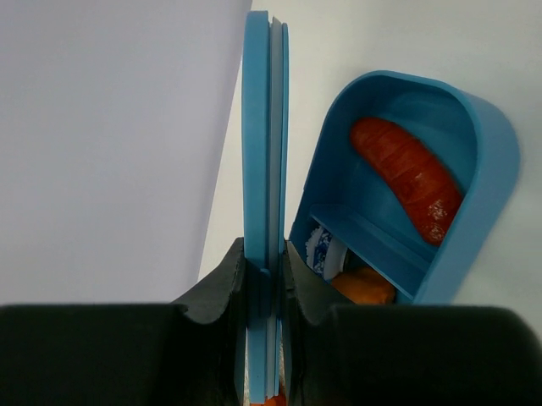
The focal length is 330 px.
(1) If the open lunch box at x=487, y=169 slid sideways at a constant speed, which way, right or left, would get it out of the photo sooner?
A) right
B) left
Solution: A
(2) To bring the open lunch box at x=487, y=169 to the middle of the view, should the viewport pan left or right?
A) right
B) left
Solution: A
